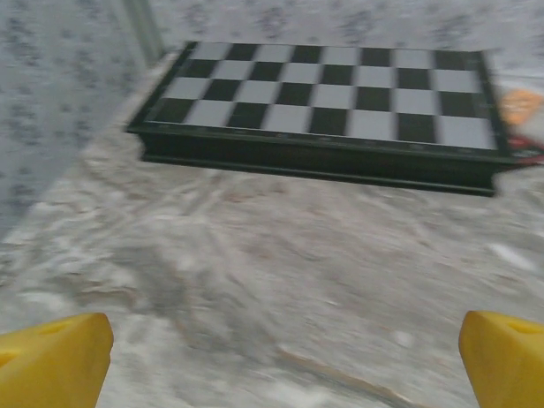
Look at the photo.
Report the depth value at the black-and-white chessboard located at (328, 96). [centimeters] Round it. About 35 cm.
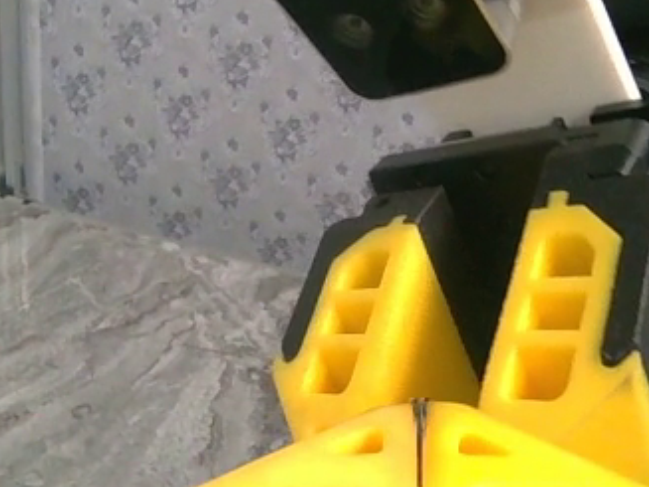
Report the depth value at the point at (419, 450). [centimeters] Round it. About 8 cm.
